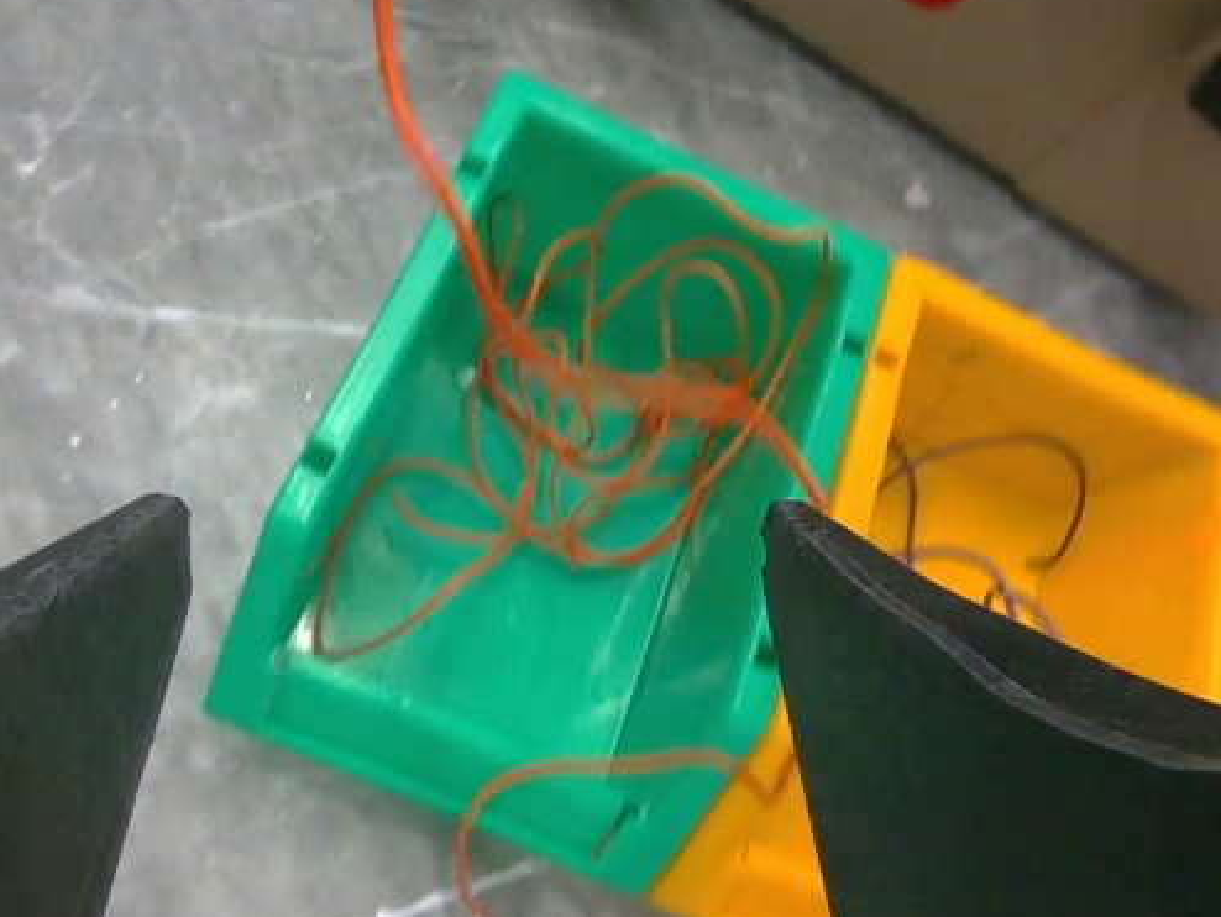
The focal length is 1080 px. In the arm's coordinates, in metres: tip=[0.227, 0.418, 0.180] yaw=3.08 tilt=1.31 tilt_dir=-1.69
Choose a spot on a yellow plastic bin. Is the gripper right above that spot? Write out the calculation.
Yellow plastic bin: at (989, 399)
Where the gripper would land: (380, 679)
Gap right in the image: about 0.176 m
Gap up in the image: about 0.087 m
Image right, in the arm's axes = (cos(yaw), sin(yaw)) = (cos(3.08), sin(3.08)) = (-0.998, 0.062)
Image up, in the arm's axes = (-sin(yaw), cos(yaw)) = (-0.062, -0.998)
Move = gap right * image right + gap up * image up = 0.176 * (-0.998, 0.062) + 0.087 * (-0.062, -0.998) = (-0.181, -0.076) m
Goal = tip + move = (0.227, 0.418) + (-0.181, -0.076) = (0.046, 0.342) m
Distance to move = sqrt((-0.181)^2 + (-0.076)^2) = 0.196 m
Lined up (within 0.02 m)? 0.196 >= 0.02, so no
